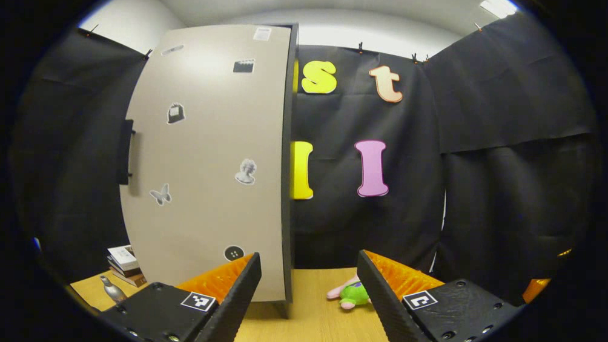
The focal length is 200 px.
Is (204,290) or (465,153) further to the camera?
(465,153)

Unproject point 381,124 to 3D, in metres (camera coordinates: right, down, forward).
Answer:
(0.396, -0.272, 0.908)

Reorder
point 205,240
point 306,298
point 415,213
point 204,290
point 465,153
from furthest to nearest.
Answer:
point 415,213 > point 465,153 > point 306,298 > point 205,240 > point 204,290

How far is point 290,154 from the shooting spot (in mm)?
384

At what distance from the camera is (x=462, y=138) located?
2.314 feet

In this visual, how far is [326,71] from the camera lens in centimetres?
91.0

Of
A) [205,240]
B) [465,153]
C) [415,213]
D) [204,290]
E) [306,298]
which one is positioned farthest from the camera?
[415,213]

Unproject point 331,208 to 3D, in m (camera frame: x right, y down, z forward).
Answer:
(0.127, 0.199, 0.879)

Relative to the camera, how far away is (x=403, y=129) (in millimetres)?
899

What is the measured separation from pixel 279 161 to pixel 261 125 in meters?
0.09

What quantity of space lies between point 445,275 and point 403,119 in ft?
3.31

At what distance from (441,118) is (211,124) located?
1.09 meters

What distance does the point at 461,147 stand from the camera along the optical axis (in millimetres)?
717

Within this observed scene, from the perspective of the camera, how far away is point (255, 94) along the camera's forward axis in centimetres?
37.8

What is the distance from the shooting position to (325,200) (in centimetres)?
88.0

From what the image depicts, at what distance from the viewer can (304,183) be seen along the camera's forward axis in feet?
2.90

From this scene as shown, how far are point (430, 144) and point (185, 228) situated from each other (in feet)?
3.74

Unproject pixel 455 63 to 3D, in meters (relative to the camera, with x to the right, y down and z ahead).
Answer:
(0.869, -0.716, 0.686)

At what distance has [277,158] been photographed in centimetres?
37.5

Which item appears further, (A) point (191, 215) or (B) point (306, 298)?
(B) point (306, 298)

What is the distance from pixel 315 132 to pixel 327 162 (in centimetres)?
17.0

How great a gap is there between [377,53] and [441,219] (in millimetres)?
1194

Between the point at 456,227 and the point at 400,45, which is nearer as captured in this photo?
the point at 456,227
